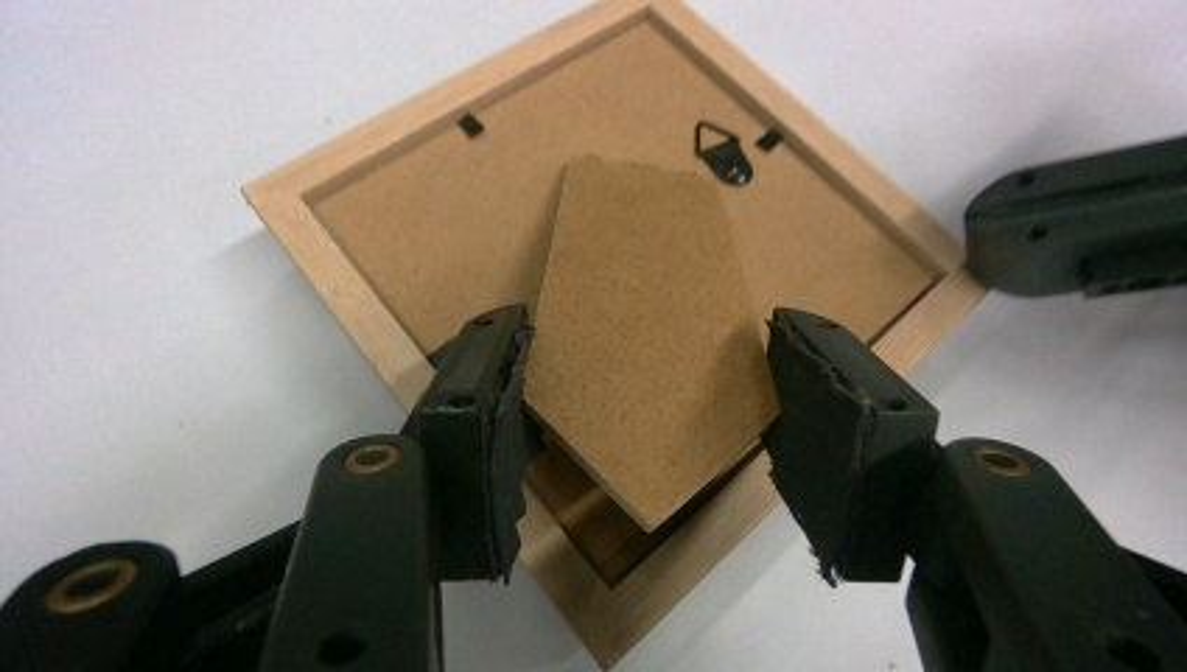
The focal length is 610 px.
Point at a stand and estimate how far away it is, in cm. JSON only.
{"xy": [636, 337], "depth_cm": 9.5}
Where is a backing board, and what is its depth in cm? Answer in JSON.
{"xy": [421, 211], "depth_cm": 13.5}
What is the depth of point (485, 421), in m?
0.07
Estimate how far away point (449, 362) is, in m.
0.08
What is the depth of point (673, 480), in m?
0.08
